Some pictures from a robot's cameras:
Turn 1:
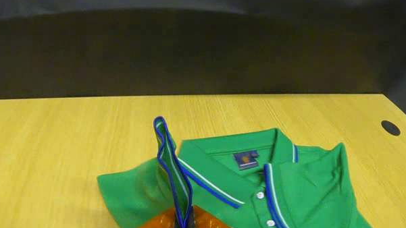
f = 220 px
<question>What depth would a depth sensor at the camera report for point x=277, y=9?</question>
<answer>approx. 26.0 cm</answer>
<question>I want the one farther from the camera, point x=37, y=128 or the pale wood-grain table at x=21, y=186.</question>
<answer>point x=37, y=128</answer>
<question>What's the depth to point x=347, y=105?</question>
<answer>approx. 41.8 cm</answer>
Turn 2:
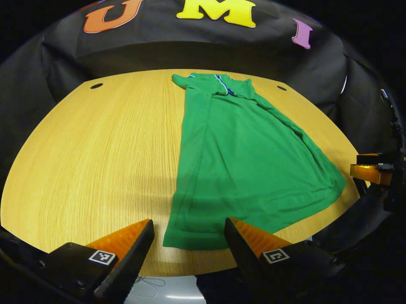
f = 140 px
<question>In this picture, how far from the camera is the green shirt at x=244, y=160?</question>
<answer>approx. 21.4 cm</answer>
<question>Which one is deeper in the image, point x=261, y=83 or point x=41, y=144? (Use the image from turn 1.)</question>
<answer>point x=261, y=83</answer>
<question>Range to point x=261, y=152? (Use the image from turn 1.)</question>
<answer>approx. 27.7 cm</answer>
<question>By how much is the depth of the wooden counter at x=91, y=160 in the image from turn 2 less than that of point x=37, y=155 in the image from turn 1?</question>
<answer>5.2 cm</answer>
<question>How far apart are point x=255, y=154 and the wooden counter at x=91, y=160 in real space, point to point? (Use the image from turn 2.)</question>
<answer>approx. 28.4 cm</answer>
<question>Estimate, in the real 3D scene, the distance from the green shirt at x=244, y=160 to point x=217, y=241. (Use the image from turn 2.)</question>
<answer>approx. 14.4 cm</answer>
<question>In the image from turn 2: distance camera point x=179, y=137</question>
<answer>approx. 22.8 cm</answer>
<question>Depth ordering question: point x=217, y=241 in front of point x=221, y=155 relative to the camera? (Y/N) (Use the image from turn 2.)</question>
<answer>Y</answer>
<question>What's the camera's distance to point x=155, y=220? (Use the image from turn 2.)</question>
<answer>approx. 13.8 cm</answer>
